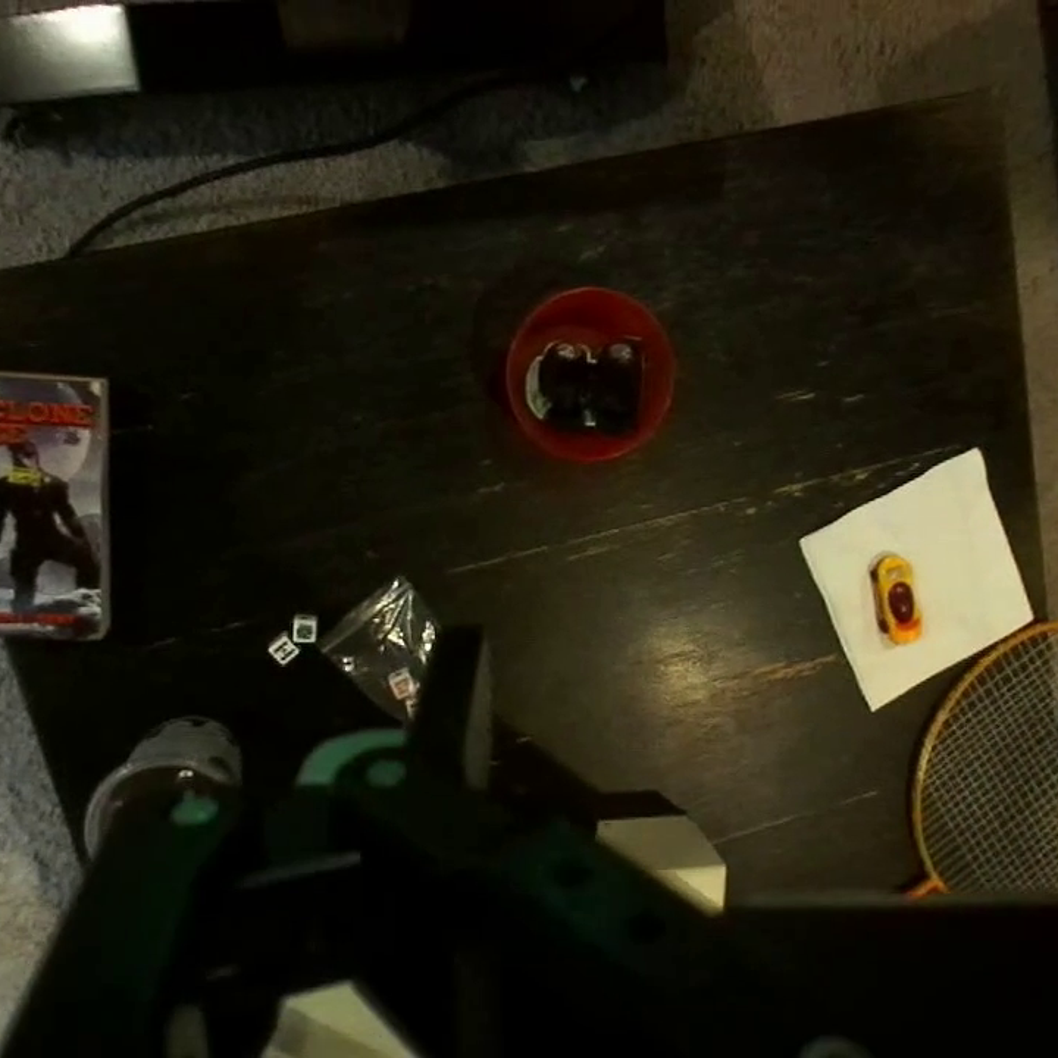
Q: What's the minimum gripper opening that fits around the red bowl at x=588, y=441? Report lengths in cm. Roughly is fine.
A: 12
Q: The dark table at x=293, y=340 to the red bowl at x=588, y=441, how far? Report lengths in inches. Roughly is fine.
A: 9
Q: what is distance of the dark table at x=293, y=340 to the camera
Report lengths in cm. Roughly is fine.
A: 75
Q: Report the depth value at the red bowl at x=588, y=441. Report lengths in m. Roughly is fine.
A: 0.76
